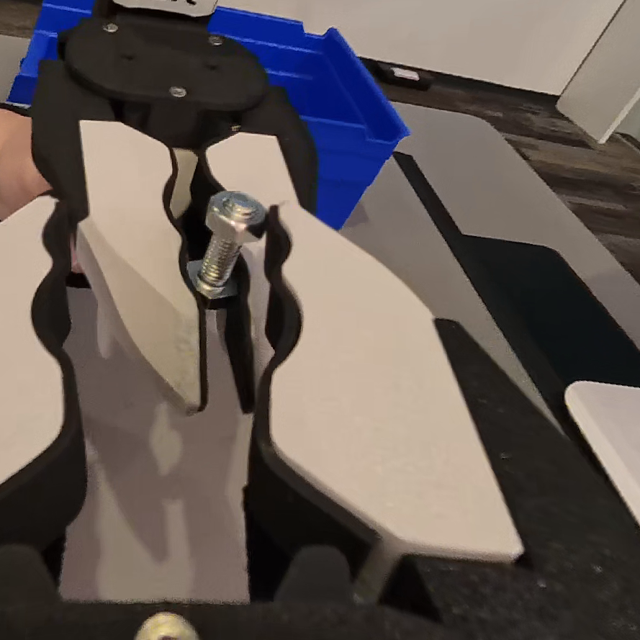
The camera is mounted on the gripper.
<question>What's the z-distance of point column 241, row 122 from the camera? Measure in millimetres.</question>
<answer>189mm</answer>
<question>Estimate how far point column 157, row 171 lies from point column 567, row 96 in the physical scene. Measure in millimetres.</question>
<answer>3745mm</answer>
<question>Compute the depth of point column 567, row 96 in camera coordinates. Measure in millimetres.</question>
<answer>3467mm</answer>
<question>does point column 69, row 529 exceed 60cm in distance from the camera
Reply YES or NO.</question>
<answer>NO</answer>
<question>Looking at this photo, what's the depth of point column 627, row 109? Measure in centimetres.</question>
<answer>316.7cm</answer>
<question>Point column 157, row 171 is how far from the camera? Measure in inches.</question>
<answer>6.2in</answer>
